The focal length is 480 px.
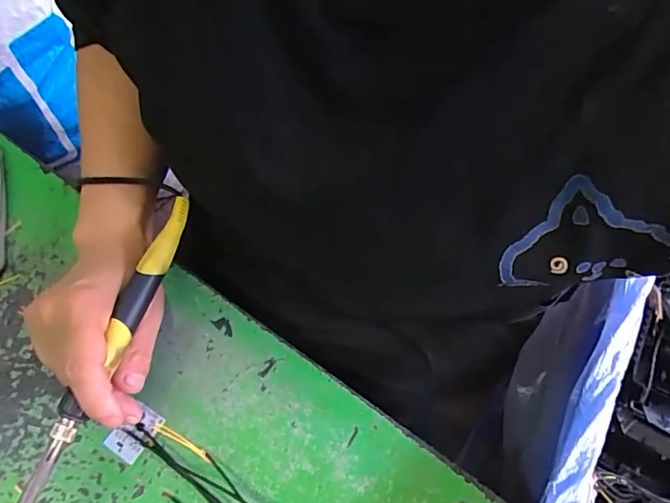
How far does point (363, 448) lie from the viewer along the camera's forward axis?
309mm

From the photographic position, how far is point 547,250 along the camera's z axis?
0.690 ft

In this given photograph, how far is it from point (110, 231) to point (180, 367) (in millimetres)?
107

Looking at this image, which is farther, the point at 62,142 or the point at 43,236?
the point at 62,142

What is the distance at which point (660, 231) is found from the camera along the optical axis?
0.190 m

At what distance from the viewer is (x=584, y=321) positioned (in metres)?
0.440

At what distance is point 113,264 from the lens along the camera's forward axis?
306 millimetres

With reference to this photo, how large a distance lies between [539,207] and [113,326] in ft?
0.783

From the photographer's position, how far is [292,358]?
337 mm

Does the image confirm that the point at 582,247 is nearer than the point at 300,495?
Yes

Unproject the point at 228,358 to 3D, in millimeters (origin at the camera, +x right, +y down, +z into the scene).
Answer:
(-75, 75, 335)

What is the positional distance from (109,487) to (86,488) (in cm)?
1.4

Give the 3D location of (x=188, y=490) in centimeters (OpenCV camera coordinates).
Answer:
(-9.0, 14.7, 29.4)

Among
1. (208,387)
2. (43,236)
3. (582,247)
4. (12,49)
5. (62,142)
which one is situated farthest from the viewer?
(62,142)

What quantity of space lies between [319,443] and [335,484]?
2.6cm

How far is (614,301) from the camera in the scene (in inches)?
15.51

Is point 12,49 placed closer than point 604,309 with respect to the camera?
No

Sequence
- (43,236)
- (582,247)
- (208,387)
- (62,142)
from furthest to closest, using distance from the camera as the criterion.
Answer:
(62,142), (43,236), (208,387), (582,247)

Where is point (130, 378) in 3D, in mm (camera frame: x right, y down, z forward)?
(-124, 77, 289)

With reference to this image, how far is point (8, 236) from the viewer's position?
37.4 cm

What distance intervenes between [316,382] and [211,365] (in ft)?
0.242

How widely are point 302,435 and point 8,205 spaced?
0.986 ft

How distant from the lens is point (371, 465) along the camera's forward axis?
0.304 m
